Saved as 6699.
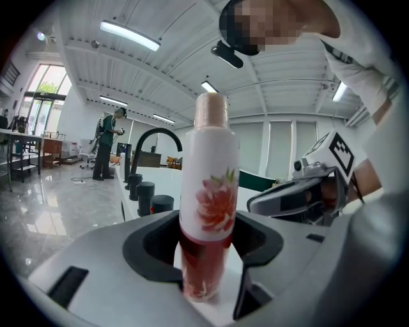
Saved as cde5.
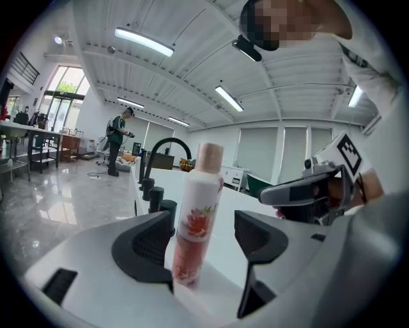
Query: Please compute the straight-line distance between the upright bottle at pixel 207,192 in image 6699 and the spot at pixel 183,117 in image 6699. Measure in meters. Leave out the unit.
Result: 5.69
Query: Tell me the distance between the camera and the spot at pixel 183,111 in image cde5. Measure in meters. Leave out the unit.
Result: 4.53
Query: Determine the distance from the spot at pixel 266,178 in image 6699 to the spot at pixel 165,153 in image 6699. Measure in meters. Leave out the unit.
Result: 5.29
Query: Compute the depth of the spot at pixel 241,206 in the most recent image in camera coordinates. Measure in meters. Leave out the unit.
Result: 0.52
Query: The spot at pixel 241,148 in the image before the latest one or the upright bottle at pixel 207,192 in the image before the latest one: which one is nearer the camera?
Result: upright bottle at pixel 207,192 in the image before the latest one
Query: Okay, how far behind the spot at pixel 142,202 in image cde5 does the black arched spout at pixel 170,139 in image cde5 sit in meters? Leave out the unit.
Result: 0.17
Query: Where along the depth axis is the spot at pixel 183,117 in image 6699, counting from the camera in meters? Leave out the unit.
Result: 5.00
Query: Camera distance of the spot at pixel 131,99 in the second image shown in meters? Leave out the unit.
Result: 3.25
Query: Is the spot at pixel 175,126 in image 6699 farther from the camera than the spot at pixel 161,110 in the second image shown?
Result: yes
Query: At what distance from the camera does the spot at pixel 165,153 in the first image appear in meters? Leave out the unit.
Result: 5.64
